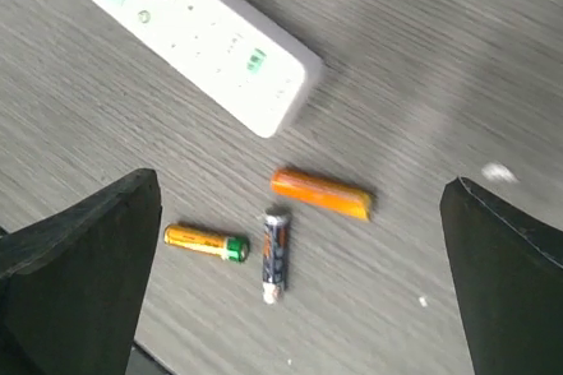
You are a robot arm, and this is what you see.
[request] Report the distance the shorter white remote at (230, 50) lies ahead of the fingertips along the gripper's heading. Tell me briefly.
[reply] Estimated 75 millimeters.
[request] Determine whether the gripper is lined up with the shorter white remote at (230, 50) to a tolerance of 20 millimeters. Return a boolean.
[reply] False
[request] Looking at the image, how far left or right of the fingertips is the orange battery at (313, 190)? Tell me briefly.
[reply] Probably 4 millimeters right.
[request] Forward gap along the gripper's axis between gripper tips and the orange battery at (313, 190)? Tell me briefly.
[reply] 40 millimeters ahead.
